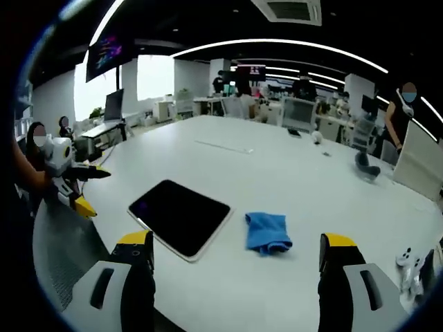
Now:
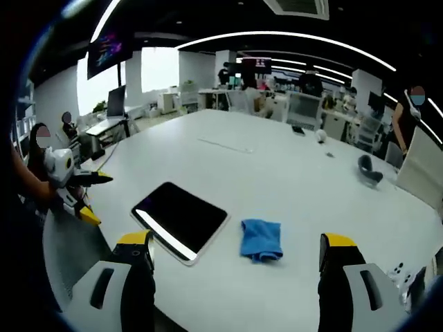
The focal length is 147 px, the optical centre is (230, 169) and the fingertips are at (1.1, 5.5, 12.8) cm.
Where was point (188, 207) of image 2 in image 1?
[189, 203]
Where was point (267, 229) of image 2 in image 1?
[273, 221]
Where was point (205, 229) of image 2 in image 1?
[207, 225]
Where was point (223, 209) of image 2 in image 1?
[226, 204]
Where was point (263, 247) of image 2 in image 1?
[271, 238]
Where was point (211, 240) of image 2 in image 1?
[214, 235]
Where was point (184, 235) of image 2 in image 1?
[185, 231]
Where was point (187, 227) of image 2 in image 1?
[189, 222]
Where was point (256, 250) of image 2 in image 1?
[263, 241]
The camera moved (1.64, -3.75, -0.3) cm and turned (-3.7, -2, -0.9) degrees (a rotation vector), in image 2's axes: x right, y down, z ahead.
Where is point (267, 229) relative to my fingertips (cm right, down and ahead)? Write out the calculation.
In image 1: (273, 221)
Lens distortion: too large to triangulate
Depth by eye ≈ 28.6 cm
Right of the camera ≈ 8.0 cm
Down from the camera ≈ 13.0 cm
From the fingertips = (right, down, depth) - fingertips = (8.0, 13.0, 28.6) - (1.1, 5.5, 12.8) = (6.9, 7.5, 15.8) cm
Between the fingers? no
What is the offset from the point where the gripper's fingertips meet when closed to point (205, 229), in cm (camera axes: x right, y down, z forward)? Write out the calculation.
In image 1: (207, 225)
Lens distortion: too large to triangulate
Depth by eye ≈ 30.1 cm
Right of the camera ≈ -5.5 cm
Down from the camera ≈ 13.5 cm
From the fingertips = (right, down, depth) - fingertips = (-5.5, 13.5, 30.1) - (1.1, 5.5, 12.8) = (-6.6, 8.0, 17.3) cm
Between the fingers? no
